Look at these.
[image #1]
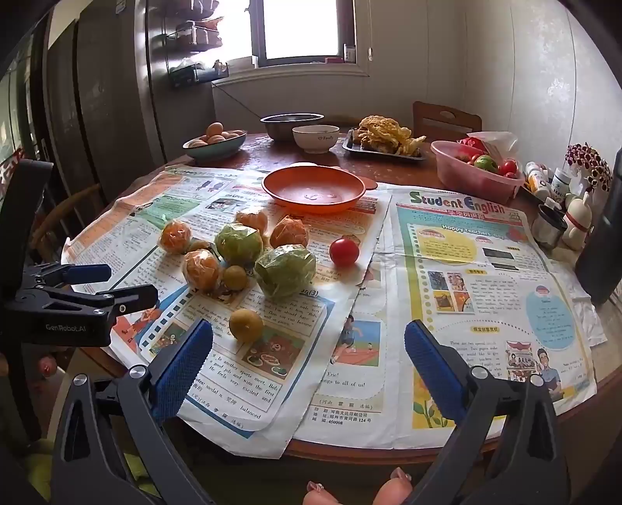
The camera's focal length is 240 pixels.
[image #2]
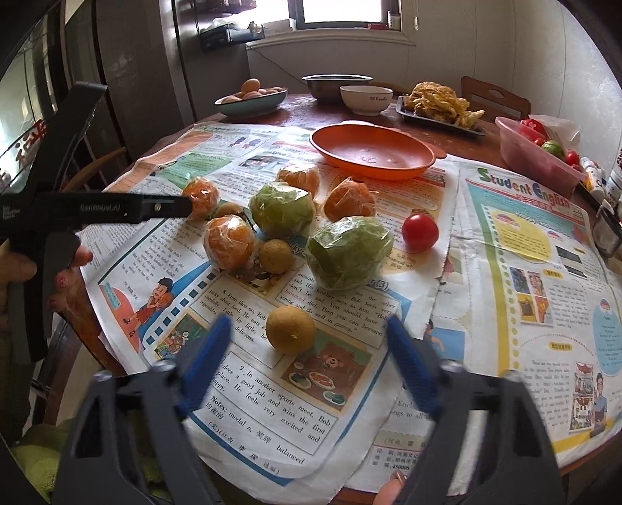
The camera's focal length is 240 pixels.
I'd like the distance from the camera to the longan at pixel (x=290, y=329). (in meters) 0.114
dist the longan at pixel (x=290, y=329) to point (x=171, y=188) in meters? 0.263
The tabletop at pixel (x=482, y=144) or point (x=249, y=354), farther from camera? tabletop at pixel (x=482, y=144)
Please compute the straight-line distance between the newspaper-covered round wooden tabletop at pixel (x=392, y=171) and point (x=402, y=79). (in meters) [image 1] 1.060
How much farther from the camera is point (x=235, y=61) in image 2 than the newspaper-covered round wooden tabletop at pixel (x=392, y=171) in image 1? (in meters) 0.431
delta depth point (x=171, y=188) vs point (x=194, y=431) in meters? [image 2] 0.177
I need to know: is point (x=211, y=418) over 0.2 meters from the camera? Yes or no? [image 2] No.
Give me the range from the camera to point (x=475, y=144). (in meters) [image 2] 0.338
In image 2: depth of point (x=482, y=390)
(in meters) 0.055
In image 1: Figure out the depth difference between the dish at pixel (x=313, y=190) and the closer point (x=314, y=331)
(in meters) 0.186
